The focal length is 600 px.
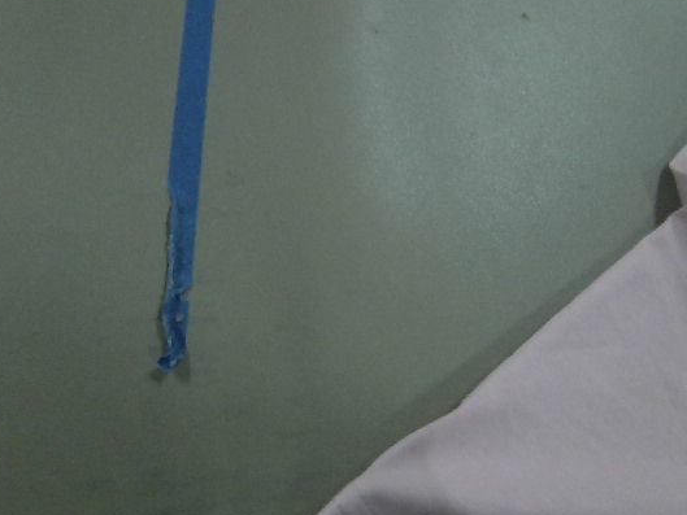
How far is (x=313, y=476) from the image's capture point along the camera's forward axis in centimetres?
17.0

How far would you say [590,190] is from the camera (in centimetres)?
21.4

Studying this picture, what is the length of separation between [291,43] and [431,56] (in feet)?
0.165

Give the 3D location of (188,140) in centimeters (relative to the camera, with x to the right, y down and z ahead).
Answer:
(-4.9, -3.7, 19.4)

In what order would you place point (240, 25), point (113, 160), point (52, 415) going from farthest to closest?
point (240, 25) > point (113, 160) > point (52, 415)

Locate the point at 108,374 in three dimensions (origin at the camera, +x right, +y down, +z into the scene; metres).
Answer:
(-0.066, 0.033, 0.168)

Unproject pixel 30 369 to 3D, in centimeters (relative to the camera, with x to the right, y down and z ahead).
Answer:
(-8.7, 3.1, 16.5)

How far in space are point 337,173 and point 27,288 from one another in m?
0.100

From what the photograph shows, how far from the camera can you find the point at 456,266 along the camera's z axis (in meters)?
0.196

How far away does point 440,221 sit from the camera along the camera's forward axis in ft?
0.657

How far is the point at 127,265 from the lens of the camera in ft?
0.586

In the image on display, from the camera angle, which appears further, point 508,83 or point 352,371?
point 508,83

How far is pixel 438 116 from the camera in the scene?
0.212m

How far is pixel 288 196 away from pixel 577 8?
0.139 m

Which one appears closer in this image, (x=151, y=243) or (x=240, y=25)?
(x=151, y=243)

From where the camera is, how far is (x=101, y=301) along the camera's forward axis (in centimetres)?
17.4

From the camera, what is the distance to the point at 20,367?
6.50 inches

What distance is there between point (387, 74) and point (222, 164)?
6.7 centimetres

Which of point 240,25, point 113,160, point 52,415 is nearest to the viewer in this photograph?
point 52,415

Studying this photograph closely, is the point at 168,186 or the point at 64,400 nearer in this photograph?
the point at 64,400

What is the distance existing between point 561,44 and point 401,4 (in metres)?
0.062

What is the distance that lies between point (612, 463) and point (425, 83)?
0.139m

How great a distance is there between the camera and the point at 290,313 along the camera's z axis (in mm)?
183
